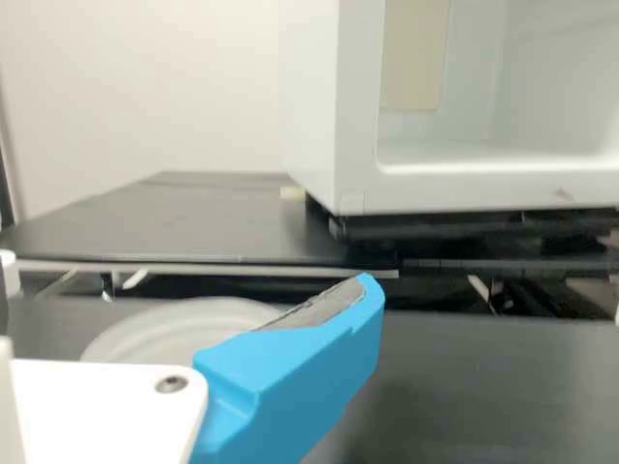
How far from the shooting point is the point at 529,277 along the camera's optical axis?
14.10 inches

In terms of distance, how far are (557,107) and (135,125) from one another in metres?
0.776

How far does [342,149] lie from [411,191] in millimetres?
66

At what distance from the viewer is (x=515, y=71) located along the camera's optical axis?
56.4 cm

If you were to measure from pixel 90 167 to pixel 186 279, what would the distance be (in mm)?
700

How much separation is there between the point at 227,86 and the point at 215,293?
632mm

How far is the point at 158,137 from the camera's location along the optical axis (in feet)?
3.038

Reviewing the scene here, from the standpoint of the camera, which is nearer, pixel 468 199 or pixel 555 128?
pixel 468 199

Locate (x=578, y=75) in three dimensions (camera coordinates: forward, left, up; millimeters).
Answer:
(463, -285, 165)

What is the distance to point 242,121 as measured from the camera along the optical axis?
0.913 meters

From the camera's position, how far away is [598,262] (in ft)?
1.152

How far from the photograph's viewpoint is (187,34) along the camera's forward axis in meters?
0.867

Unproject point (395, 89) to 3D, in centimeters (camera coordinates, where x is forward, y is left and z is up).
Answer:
(58.3, -11.4, 18.9)

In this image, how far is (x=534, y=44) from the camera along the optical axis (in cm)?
52.9

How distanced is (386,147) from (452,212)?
0.773ft

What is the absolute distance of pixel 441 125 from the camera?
0.609m

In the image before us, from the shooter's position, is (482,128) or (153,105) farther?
(153,105)

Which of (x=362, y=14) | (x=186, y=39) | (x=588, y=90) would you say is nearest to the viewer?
(x=362, y=14)

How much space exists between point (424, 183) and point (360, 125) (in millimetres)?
71

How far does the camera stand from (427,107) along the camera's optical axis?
595 millimetres

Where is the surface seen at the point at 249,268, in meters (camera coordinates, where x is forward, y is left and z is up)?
(0.371, 0.051, -0.031)

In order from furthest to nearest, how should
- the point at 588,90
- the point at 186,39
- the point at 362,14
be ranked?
the point at 186,39
the point at 588,90
the point at 362,14

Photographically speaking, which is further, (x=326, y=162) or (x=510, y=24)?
(x=510, y=24)
